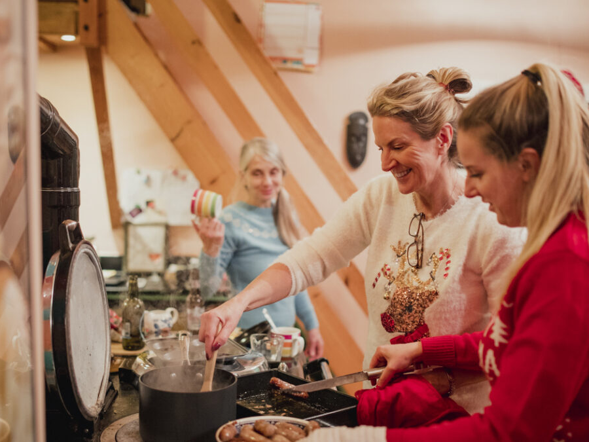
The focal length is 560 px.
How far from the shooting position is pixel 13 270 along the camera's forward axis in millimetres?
666

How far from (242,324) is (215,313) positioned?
1.61 meters

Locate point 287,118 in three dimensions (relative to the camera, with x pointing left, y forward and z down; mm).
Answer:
(47, 3688, -678)

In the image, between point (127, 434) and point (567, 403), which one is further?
point (127, 434)

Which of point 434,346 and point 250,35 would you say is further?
point 250,35

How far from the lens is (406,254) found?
1565 millimetres

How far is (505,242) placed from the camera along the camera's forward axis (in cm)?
141

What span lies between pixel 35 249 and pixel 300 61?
3814 millimetres

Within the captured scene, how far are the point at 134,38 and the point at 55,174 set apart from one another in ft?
9.07

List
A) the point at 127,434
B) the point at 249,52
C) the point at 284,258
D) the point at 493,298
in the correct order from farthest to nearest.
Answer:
the point at 249,52 → the point at 284,258 → the point at 493,298 → the point at 127,434

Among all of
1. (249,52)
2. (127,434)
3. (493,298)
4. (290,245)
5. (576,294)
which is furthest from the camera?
(249,52)

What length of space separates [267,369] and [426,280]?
495mm

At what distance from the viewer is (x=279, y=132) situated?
424cm

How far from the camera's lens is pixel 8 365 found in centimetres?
68

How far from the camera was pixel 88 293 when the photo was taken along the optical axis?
1.24 m

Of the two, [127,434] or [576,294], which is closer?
[576,294]

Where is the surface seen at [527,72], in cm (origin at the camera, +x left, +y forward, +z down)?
(-38, 93, -25)

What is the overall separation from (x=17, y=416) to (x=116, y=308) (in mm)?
2548

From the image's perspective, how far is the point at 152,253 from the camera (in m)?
4.23

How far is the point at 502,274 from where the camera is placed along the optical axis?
141cm

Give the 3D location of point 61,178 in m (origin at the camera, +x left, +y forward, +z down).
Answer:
(0.55, 1.28, -0.10)

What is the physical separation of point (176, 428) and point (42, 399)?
398mm

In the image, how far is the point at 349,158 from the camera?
4256mm
